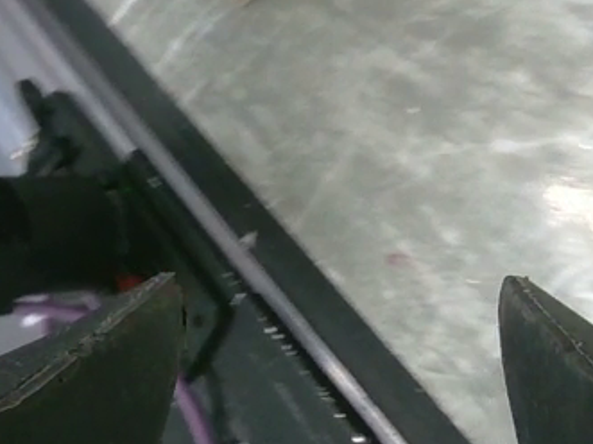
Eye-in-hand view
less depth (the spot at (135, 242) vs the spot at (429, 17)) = the spot at (429, 17)
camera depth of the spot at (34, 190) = 355 millimeters
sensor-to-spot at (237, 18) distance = 341 millimeters
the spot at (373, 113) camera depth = 286 millimeters
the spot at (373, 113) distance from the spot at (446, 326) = 90 millimeters
